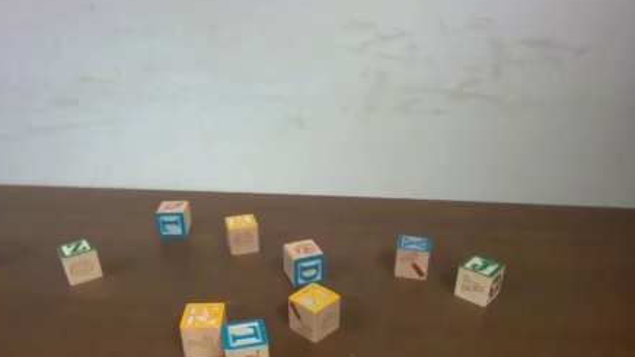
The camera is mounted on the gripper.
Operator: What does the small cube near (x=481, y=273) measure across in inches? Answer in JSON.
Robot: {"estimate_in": 1.5}
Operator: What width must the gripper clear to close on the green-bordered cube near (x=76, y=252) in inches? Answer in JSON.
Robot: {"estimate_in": 1.2}
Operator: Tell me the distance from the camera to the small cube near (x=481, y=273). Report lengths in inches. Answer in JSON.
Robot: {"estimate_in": 16.0}
